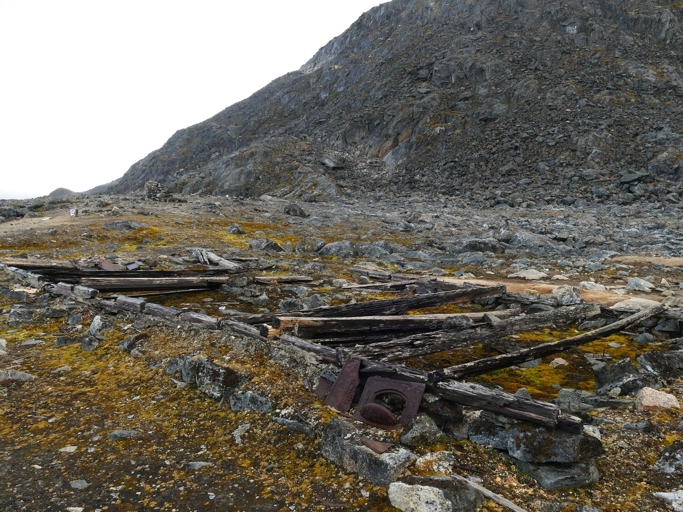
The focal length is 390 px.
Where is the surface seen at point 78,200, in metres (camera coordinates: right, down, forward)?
(-18.09, -3.80, 27.23)

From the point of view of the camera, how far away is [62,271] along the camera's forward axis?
863 cm

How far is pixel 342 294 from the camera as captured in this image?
846 cm

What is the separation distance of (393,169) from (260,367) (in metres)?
41.1

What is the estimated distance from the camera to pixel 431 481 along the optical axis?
8.17 ft

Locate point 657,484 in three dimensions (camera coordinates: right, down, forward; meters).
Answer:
(2.10, 1.52, 2.57)

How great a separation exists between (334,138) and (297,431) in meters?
51.3

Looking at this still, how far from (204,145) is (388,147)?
3291 cm

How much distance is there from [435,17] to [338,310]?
7004 centimetres

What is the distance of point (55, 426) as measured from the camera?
3.55m

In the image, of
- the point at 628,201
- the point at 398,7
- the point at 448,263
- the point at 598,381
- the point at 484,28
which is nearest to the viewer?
the point at 598,381

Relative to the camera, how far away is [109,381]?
4.46 meters

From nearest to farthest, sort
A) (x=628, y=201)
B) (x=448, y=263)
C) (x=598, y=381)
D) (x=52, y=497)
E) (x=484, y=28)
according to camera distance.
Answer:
(x=52, y=497) < (x=598, y=381) < (x=448, y=263) < (x=628, y=201) < (x=484, y=28)

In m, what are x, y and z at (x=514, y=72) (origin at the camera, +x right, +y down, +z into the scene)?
(20.83, -22.16, 46.79)

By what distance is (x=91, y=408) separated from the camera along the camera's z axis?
12.8 feet

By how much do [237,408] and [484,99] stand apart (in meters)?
49.2

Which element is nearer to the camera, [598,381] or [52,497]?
[52,497]

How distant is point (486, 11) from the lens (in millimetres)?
57098

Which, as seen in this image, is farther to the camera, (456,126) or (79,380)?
(456,126)

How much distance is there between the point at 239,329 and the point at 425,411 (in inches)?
103

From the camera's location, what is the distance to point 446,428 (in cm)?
328

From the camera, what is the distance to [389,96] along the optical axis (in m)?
53.2

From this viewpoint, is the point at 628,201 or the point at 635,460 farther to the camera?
the point at 628,201
